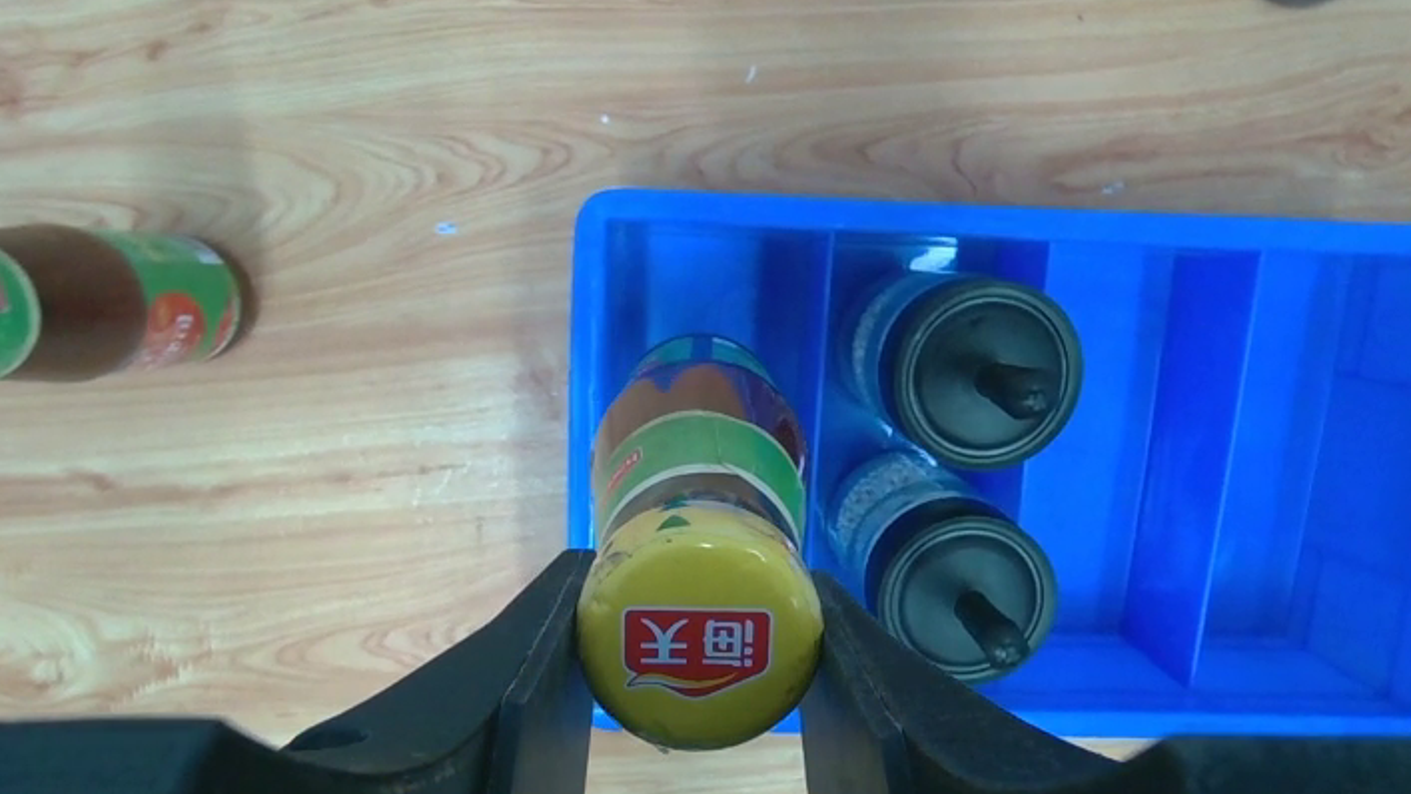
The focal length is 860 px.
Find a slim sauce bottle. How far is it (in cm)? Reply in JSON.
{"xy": [42, 302], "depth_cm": 25.3}
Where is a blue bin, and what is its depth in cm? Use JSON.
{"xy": [1260, 495], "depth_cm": 40.3}
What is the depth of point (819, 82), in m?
0.36
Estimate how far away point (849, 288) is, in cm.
37.1
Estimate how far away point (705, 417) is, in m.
0.16
